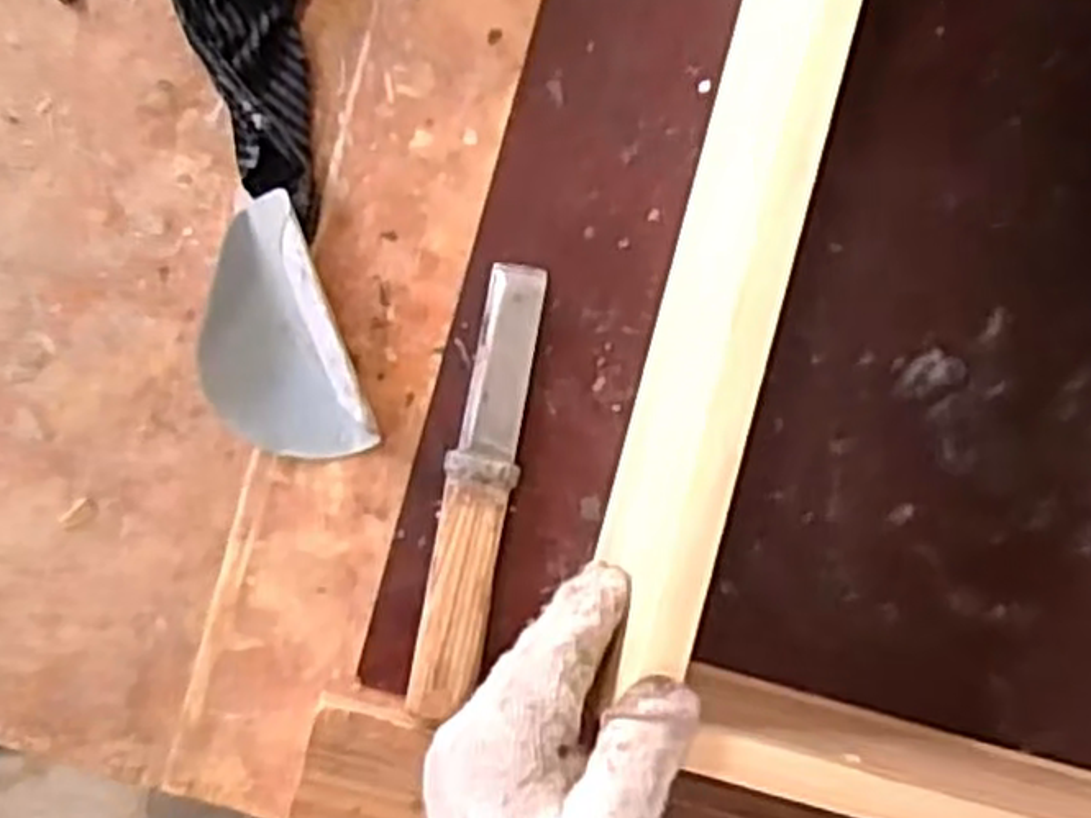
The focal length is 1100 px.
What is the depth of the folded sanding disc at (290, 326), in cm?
47.6
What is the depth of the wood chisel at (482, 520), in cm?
47.6
